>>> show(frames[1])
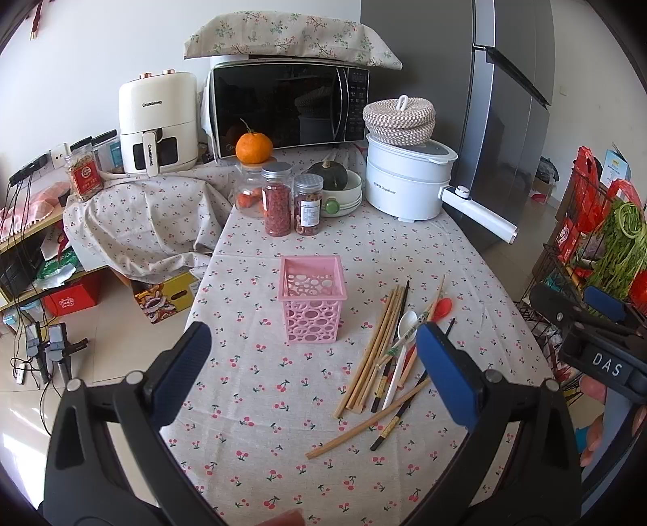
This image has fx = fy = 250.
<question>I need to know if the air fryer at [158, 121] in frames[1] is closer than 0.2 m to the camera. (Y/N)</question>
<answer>N</answer>
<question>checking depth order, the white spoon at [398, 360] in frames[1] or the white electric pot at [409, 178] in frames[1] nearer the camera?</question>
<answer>The white spoon</answer>
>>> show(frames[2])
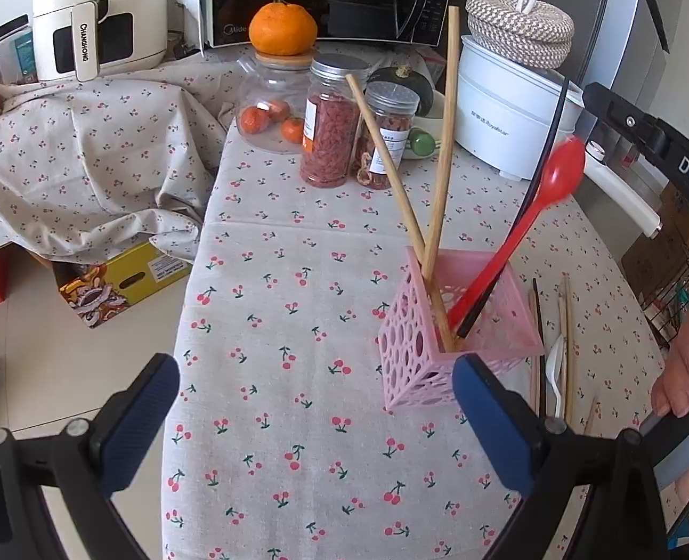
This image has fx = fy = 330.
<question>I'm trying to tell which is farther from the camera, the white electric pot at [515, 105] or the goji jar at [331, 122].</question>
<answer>The white electric pot</answer>
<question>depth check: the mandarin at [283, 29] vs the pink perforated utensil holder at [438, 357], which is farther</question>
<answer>The mandarin</answer>
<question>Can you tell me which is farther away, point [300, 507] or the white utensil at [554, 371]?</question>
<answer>The white utensil at [554, 371]</answer>
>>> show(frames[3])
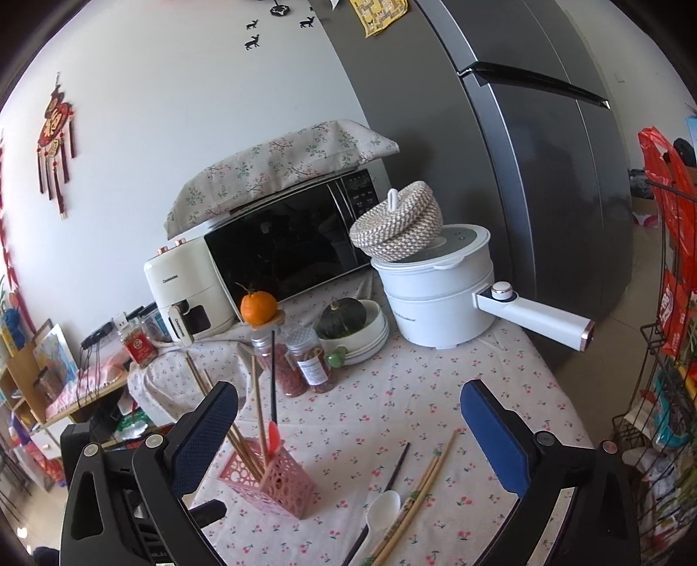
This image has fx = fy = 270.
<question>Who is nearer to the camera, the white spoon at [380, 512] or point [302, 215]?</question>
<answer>The white spoon at [380, 512]</answer>
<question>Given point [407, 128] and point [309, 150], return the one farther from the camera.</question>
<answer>Point [407, 128]</answer>
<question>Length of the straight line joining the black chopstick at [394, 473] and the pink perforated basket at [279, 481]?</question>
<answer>0.145 m</answer>
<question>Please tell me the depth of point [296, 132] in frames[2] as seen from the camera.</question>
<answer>0.387 m</answer>
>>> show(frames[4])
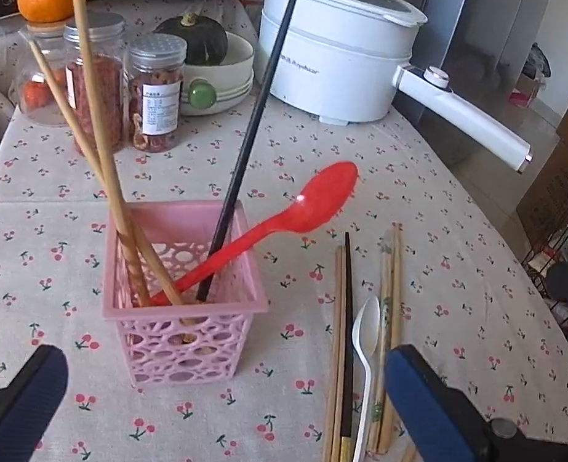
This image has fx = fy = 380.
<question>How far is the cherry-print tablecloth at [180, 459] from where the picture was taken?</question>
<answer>0.196 m</answer>
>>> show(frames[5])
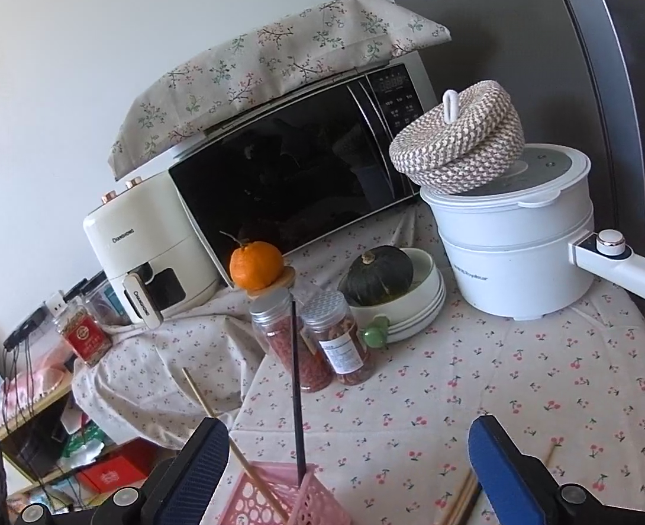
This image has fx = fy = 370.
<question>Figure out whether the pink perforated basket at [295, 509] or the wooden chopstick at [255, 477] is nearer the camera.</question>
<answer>The pink perforated basket</answer>
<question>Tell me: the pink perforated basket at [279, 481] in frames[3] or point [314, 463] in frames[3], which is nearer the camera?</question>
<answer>The pink perforated basket at [279, 481] in frames[3]</answer>
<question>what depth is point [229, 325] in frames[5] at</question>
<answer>0.681 m</answer>
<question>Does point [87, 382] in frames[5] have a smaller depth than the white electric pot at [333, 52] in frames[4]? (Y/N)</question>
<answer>N</answer>
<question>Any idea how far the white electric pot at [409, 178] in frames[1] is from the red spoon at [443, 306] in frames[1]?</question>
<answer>0.286 m</answer>
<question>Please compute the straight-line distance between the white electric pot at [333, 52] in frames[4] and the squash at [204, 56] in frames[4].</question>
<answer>0.157 m</answer>
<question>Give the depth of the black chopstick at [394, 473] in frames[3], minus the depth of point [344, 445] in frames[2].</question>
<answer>0.084 m</answer>
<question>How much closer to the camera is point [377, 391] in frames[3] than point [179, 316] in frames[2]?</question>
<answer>0.125 m</answer>
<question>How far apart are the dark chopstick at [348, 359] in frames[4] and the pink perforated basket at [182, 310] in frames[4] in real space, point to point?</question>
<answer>0.157 m</answer>
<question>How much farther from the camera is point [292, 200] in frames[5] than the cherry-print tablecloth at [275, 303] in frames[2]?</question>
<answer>0.360 m</answer>
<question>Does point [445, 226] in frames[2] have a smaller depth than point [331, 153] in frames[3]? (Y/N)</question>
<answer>Y</answer>
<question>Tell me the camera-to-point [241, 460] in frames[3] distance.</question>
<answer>0.290 m</answer>
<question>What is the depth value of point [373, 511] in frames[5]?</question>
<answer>0.291 m</answer>
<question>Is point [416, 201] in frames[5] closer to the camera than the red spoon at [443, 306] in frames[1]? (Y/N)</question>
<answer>N</answer>
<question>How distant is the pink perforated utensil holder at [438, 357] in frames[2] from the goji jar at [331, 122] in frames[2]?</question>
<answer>0.252 m</answer>
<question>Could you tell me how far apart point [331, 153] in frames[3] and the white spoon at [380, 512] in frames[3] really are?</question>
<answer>0.683 m</answer>
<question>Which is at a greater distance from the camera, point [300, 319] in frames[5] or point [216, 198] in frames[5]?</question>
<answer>Point [216, 198] in frames[5]</answer>
